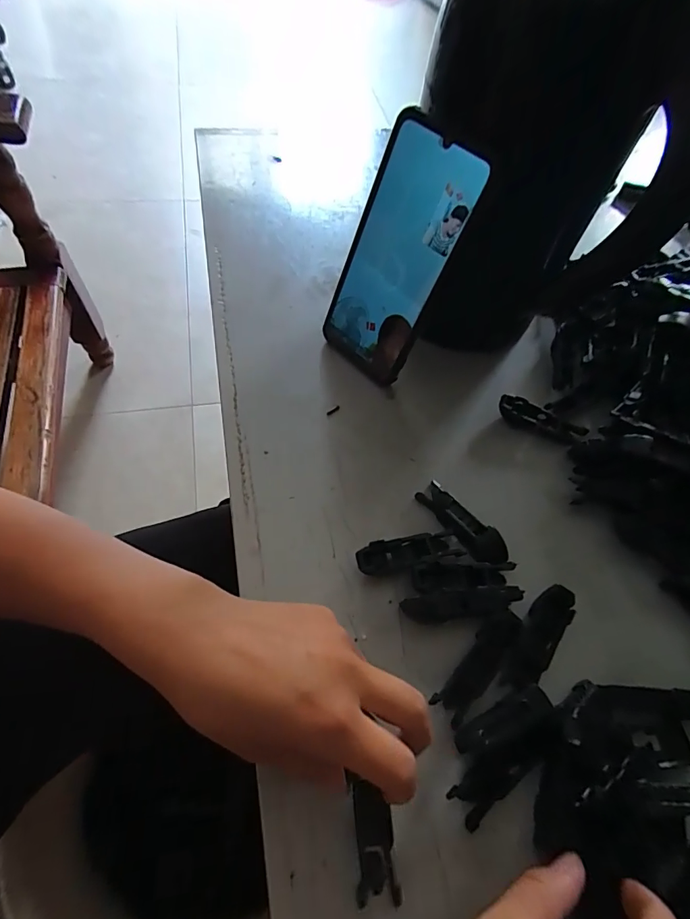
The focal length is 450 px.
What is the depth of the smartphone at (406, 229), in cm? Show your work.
Edges: (454, 143), (352, 363)
True size across the view ≈ 17.2 cm
Size in the image = sqrt((454 - 352)^2 + (363 - 143)^2) = 242 px
Depth = focal length * true size / size in the image = 450 * 17.2 / 242 = 32.0 cm
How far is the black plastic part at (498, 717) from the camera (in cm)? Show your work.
Edges: (456, 749), (546, 695)
True size across the view ≈ 5.7 cm
Size in the image = sqrt((546 - 456)^2 + (749 - 695)^2) = 105 px
Depth = focal length * true size / size in the image = 450 * 5.7 / 105 = 24.4 cm
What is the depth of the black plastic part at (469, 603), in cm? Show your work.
Edges: (401, 611), (523, 595)
True size across the view ≈ 7.6 cm
Size in the image = sqrt((523 - 401)^2 + (611 - 595)^2) = 123 px
Depth = focal length * true size / size in the image = 450 * 7.6 / 123 = 27.8 cm
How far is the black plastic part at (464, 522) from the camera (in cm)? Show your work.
Edges: (428, 485), (504, 564)
True size across the view ≈ 7.6 cm
Size in the image = sqrt((504 - 428)^2 + (564 - 485)^2) = 110 px
Depth = focal length * true size / size in the image = 450 * 7.6 / 110 = 31.1 cm
